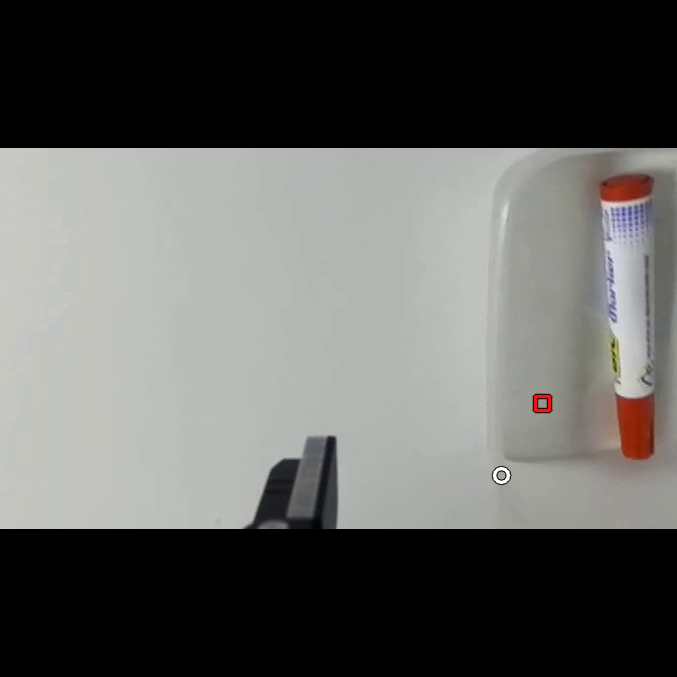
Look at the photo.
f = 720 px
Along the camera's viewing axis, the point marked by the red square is 13 in out.
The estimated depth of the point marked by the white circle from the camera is 13 in.
